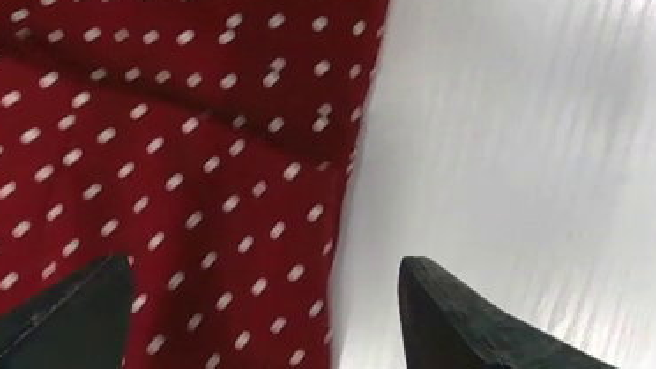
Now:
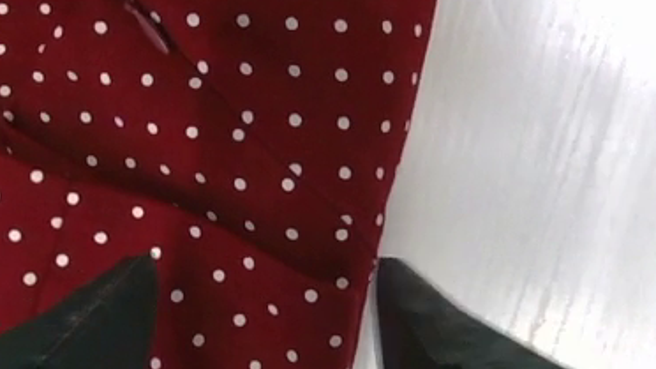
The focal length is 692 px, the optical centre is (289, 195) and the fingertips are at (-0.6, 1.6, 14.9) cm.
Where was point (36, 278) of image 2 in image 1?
[48, 173]
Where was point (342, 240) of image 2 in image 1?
[323, 129]
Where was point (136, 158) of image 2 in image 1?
[136, 66]
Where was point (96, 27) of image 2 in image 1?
out of view
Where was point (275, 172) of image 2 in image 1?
[261, 67]
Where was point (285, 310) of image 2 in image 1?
[272, 189]
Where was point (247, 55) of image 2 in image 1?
out of view
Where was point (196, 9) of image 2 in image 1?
out of view
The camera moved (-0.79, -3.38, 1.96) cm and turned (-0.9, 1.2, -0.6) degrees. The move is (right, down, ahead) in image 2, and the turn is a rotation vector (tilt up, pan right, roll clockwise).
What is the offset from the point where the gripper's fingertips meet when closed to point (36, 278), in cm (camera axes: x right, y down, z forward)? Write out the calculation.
Match in image 1: (48, 173)
Lens distortion: small
Without the rotation = (48, 173) rotated by (0.9, -1.2, 0.6) degrees = (32, 159)
Parallax in y = 159 - 278 = -119 px
Pixels from centre = 159 - 195 = -36 px
Depth = (focal length * move down - pixels from centre * move ahead) / parallax = (692 * (-3.38) - (-36) * 1.96) / (-119) = (-2338.96 - (-70.56)) / (-119) = -2268.4 / (-119) = 19.1 cm
Right of the camera = (x - centre x) * depth / focal length = (36 - 289) * 19.1 / 692 = -7.0 cm
Down from the camera = (y - centre y) * depth / focal length = (278 - 195) * 19.1 / 692 = 2.3 cm
From the fingertips = (right, down, depth) - fingertips = (-7.0, 2.3, 19.1) - (-0.6, 1.6, 14.9) = (-6.4, 0.7, 4.2) cm
Between the fingers? no
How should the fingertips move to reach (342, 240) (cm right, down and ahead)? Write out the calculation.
Match in image 1: (323, 129)
Lens distortion: small
Without the rotation = (323, 129) rotated by (0.9, -1.2, 0.6) degrees = (309, 118)
Parallax in y = 118 - 240 = -122 px
Pixels from centre = 118 - 195 = -77 px
Depth = (focal length * move down - pixels from centre * move ahead) / parallax = (692 * (-3.38) - (-77) * 1.96) / (-122) = (-2338.96 - (-150.92)) / (-122) = -2188.04 / (-122) = 17.9 cm
Right of the camera = (x - centre x) * depth / focal length = (342 - 289) * 17.9 / 692 = 1.4 cm
Down from the camera = (y - centre y) * depth / focal length = (240 - 195) * 17.9 / 692 = 1.2 cm
From the fingertips = (right, down, depth) - fingertips = (1.4, 1.2, 17.9) - (-0.6, 1.6, 14.9) = (2.0, -0.4, 3.0) cm
Between the fingers? no
